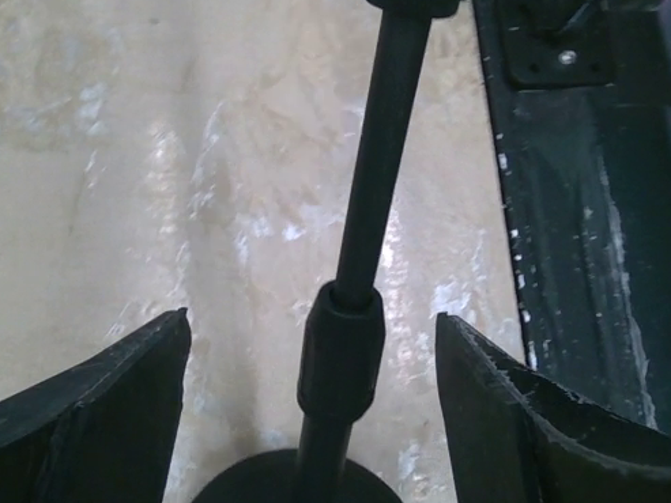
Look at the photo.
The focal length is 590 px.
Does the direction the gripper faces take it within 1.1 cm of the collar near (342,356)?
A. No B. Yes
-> A. No
